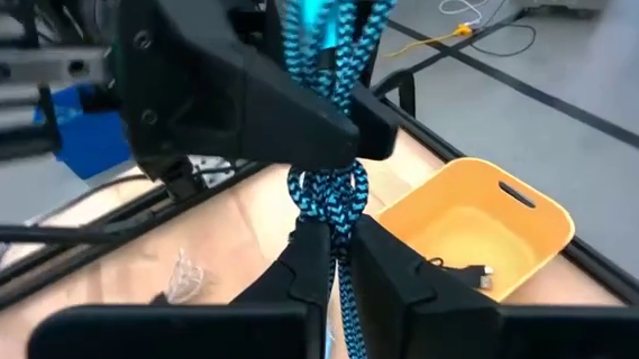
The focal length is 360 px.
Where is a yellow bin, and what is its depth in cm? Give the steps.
Pixel: (474, 219)
Endpoints: (450, 266), (508, 172)
Span in the image = √((508 − 450)² + (266 − 172)²) = 110 px
True span ≈ 12.8 cm
Distance from the camera = focal length × true span / span in the image = 360 × 12.8 / 110 = 41.9 cm
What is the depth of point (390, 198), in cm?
52.7
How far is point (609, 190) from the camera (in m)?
1.371
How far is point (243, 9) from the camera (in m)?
0.149
